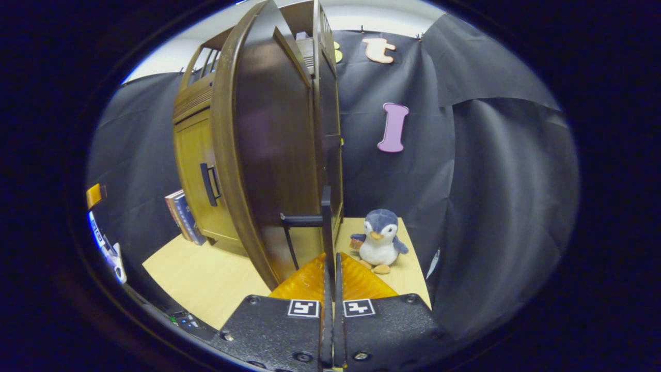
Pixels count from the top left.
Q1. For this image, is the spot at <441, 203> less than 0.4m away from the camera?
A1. no

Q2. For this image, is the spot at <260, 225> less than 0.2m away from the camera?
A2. yes

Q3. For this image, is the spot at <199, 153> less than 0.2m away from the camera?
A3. no

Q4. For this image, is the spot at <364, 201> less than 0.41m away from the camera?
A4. no

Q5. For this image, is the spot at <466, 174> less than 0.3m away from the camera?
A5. no

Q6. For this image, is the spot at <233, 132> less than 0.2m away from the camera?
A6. yes

